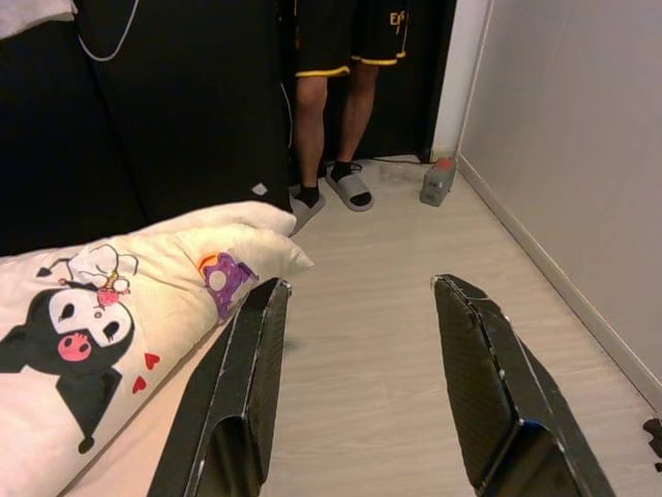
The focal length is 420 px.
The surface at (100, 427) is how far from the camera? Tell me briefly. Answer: About 505 mm from the camera.
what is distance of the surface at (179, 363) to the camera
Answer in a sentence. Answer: The depth is 627 mm.
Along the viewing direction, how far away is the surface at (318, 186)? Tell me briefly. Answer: Roughly 1510 mm from the viewpoint.
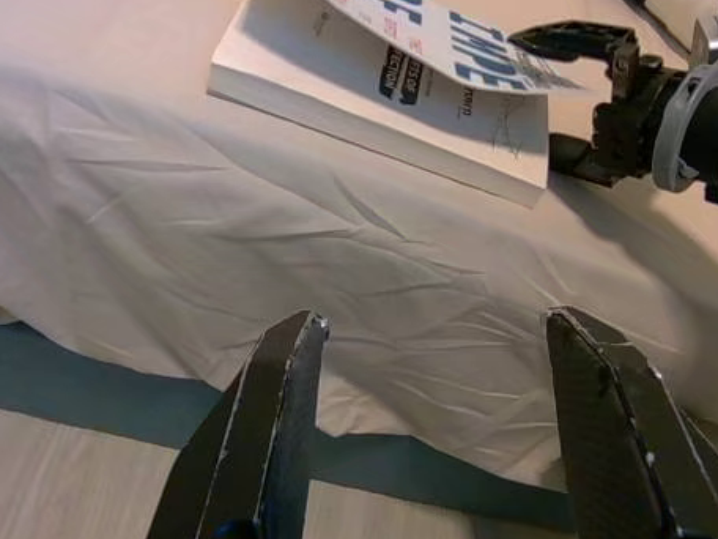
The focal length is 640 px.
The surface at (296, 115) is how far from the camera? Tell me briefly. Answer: About 335 mm from the camera.
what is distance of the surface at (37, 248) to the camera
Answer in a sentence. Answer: The depth is 373 mm.
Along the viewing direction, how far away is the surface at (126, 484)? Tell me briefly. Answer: Roughly 646 mm from the viewpoint.
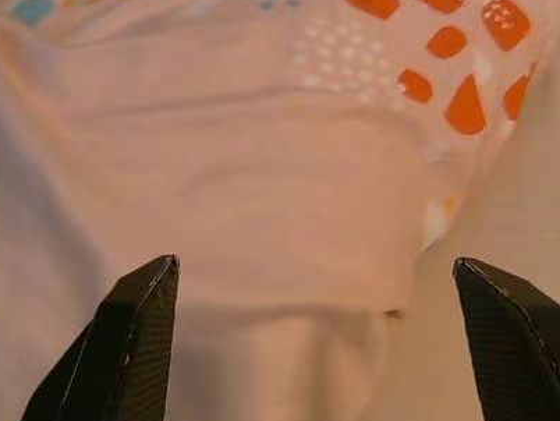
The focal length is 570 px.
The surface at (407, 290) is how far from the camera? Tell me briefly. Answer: About 256 mm from the camera.
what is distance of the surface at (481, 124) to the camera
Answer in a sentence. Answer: The depth is 296 mm.
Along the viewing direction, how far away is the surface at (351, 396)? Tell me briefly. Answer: Roughly 234 mm from the viewpoint.
